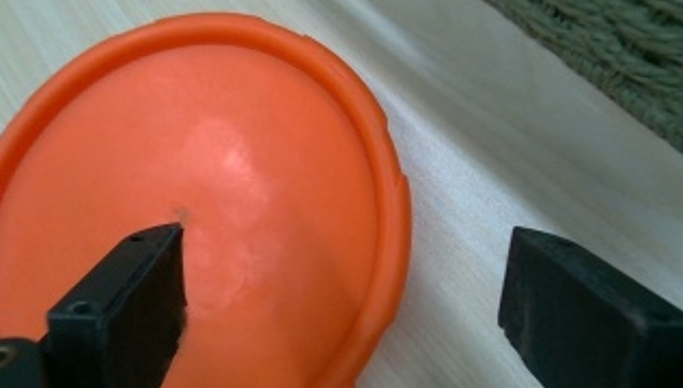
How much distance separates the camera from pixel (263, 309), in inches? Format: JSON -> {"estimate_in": 5.3}
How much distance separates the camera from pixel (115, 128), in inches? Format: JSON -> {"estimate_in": 6.5}
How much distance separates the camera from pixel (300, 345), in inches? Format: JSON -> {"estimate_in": 5.0}
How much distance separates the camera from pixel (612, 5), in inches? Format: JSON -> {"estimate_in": 5.1}
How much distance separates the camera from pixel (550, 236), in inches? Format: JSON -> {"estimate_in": 3.7}
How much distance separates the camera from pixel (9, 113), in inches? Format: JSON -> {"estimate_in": 7.5}
